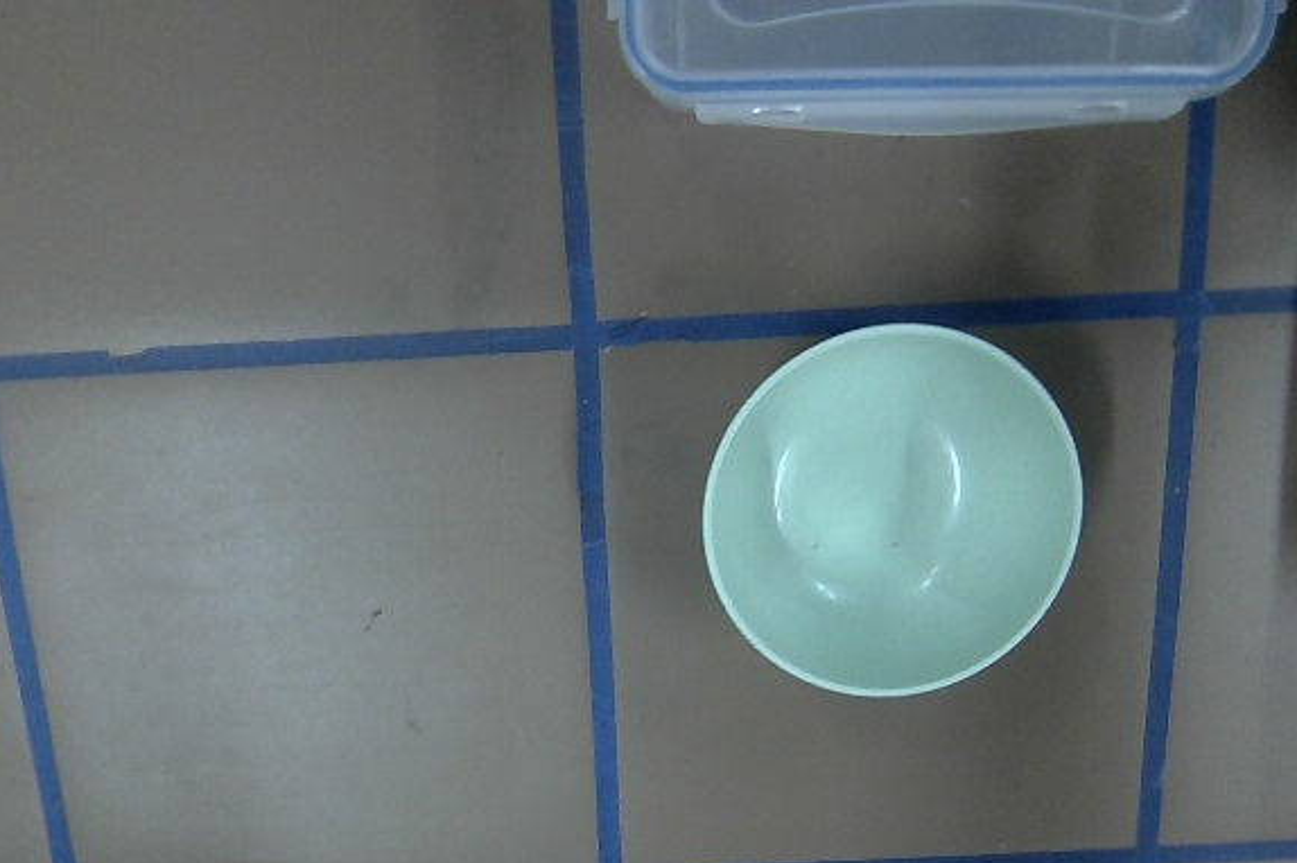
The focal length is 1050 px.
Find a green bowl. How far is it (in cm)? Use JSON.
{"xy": [895, 495], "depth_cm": 42.1}
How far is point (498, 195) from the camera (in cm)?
40.1
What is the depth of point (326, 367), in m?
0.417
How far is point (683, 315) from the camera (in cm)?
41.1
